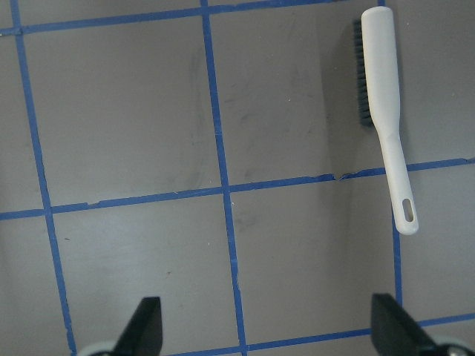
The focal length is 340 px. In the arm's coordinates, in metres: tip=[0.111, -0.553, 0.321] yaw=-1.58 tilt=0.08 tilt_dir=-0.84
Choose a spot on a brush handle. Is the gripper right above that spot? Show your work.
Brush handle: pixel (406, 220)
Where the gripper would land: (237, 208)
Error right in the picture: about 0.197 m
Error up in the picture: about -0.009 m
Picture right, in the arm's axes = (cos(yaw), sin(yaw)) = (cos(-1.58), sin(-1.58)) = (-0.009, -1.000)
Picture up, in the arm's axes = (-sin(yaw), cos(yaw)) = (1.000, -0.009)
Move = error right * picture right + error up * picture up = 0.197 * (-0.009, -1.000) + (-0.009) * (1.000, -0.009) = (-0.011, -0.197) m
Goal = tip + move = (0.111, -0.553) + (-0.011, -0.197) = (0.100, -0.750) m
Distance to move = sqrt((-0.011)^2 + (-0.197)^2) = 0.197 m
Lined up (within 0.02 m)? 0.197 >= 0.02, so no
